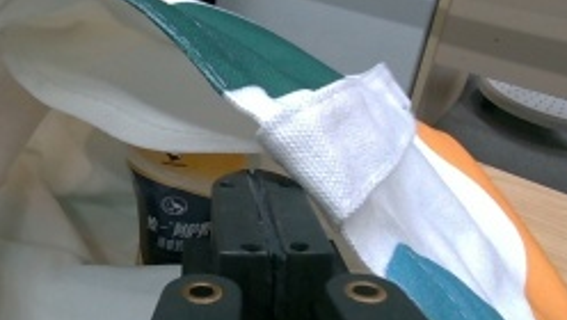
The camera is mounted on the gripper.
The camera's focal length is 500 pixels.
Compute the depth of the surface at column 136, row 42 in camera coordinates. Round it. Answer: 15 centimetres
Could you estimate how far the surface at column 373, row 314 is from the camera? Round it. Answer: 7 centimetres
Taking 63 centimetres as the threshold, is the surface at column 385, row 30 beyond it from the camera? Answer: yes
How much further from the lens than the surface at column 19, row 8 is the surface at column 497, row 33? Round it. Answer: 122 centimetres
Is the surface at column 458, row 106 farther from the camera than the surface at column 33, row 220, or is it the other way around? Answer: the surface at column 458, row 106
